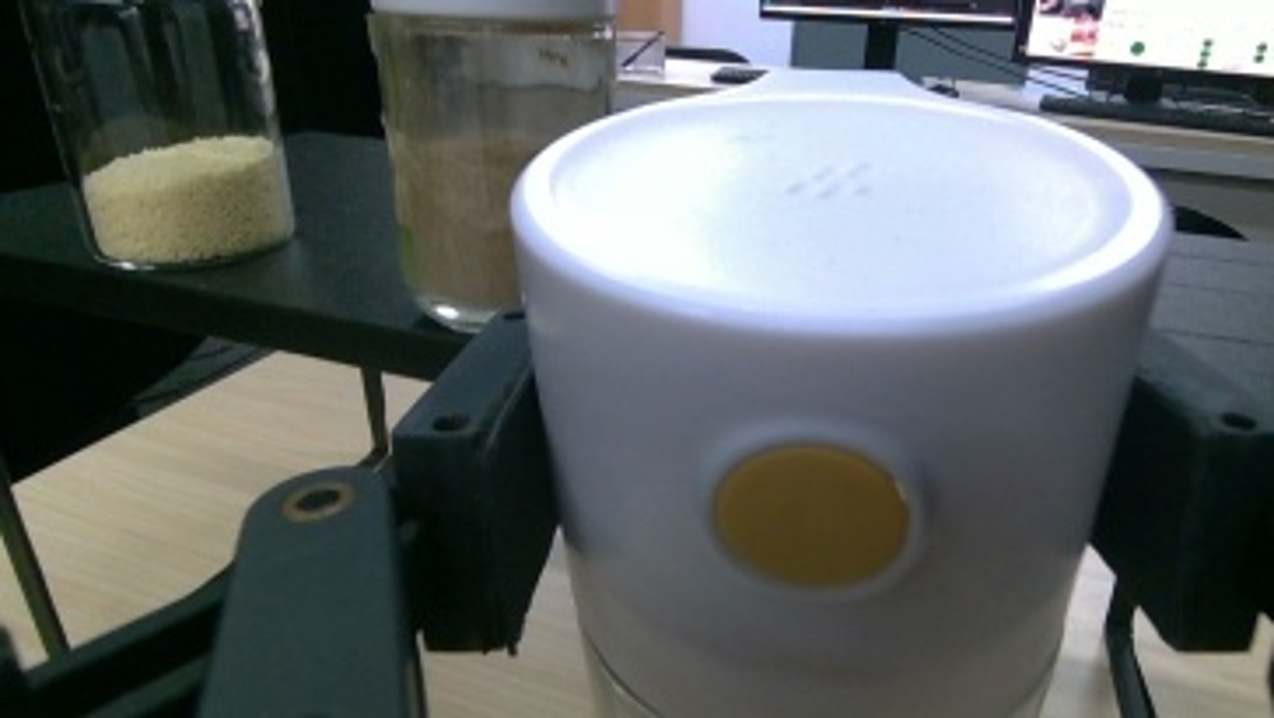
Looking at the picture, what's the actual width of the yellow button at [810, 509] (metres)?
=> Close to 0.015 metres.
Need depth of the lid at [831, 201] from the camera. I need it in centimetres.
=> Roughly 6.9 centimetres from the viewpoint.
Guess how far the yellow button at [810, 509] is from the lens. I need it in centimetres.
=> It's 5.9 centimetres away.
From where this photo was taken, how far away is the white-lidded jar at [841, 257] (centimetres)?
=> 6.0 centimetres or so.
